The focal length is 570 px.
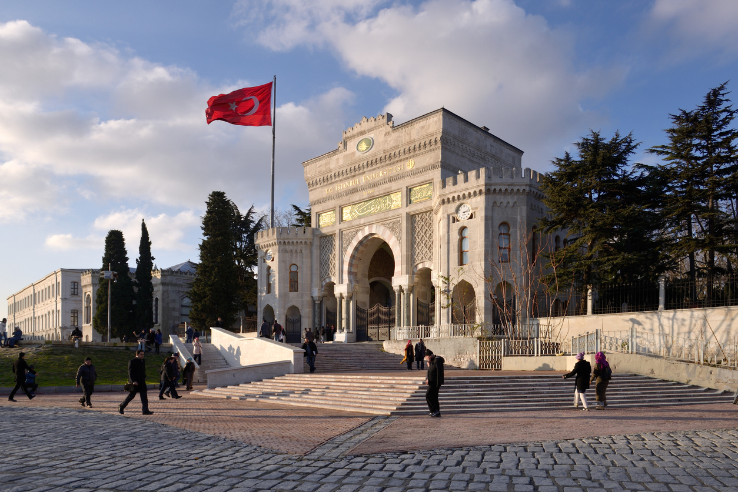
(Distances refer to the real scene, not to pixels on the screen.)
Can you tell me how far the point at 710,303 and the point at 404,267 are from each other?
13.5 meters

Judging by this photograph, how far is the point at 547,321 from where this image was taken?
2148 cm

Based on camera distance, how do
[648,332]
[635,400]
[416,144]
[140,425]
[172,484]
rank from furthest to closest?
[416,144], [648,332], [635,400], [140,425], [172,484]

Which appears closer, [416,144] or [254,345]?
[254,345]

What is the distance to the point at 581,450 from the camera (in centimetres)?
775

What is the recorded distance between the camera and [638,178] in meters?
21.3

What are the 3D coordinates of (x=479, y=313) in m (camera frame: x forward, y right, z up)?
(23.19, 4.53, -2.78)

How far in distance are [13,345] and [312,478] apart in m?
24.9

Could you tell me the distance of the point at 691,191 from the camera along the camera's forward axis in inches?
777

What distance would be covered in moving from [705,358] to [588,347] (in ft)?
9.95

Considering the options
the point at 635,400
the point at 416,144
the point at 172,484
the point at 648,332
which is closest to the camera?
the point at 172,484

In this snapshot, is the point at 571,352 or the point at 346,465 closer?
the point at 346,465

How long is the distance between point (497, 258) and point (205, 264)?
19.3 metres

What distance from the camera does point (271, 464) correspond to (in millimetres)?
7074

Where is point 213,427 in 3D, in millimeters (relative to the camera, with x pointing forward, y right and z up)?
(10469, -2884, -3358)

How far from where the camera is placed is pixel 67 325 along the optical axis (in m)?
55.9

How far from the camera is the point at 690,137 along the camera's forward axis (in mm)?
20797

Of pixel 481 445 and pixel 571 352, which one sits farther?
pixel 571 352

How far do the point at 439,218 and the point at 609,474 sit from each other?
20.2 meters

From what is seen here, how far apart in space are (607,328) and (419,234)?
10633mm

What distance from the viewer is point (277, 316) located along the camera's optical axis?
32062 mm

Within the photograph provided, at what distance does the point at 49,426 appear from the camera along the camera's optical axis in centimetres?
1042

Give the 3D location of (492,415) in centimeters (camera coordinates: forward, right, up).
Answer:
(1159, 254, -349)
